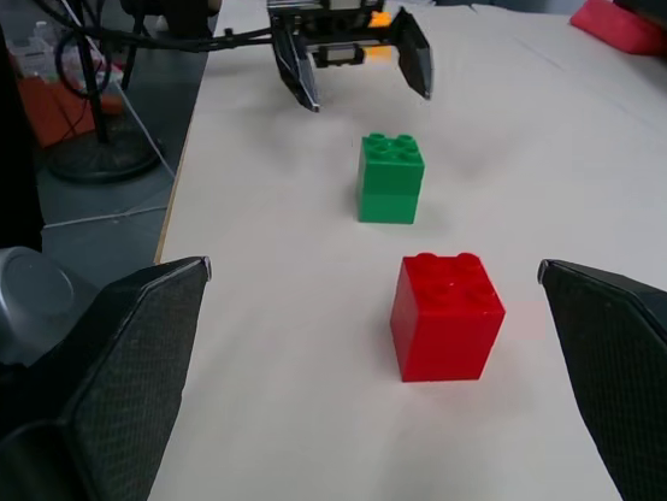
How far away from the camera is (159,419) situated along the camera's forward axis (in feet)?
0.245

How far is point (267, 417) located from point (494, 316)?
0.087m

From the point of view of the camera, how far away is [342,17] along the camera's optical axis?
0.300 meters

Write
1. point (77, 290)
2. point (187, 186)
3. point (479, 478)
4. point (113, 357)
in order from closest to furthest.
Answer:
point (113, 357), point (479, 478), point (187, 186), point (77, 290)

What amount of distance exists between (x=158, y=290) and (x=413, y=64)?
0.878 feet

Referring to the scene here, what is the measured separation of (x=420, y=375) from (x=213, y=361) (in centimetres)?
8.0

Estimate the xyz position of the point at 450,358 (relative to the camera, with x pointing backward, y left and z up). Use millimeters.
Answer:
(-174, -43, -40)

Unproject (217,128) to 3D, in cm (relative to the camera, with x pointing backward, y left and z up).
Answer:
(-33.7, 8.2, 8.7)

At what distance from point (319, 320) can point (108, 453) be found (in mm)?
149

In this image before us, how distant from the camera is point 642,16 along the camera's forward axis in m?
0.561

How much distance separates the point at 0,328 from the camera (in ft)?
1.101

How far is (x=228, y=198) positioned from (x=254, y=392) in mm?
130

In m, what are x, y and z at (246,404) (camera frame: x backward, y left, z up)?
(-0.175, 0.032, -0.056)

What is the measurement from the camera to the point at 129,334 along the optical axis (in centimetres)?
6.6

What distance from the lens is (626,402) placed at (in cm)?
7.0

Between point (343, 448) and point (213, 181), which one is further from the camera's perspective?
point (213, 181)

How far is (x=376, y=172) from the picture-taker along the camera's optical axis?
0.243 meters

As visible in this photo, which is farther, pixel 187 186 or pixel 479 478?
pixel 187 186

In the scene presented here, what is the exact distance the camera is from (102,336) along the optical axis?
6.4 centimetres

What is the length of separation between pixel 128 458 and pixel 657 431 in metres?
0.072

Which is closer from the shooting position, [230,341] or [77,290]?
[230,341]

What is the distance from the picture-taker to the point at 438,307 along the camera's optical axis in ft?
0.527

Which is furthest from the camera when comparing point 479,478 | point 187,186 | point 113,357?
point 187,186
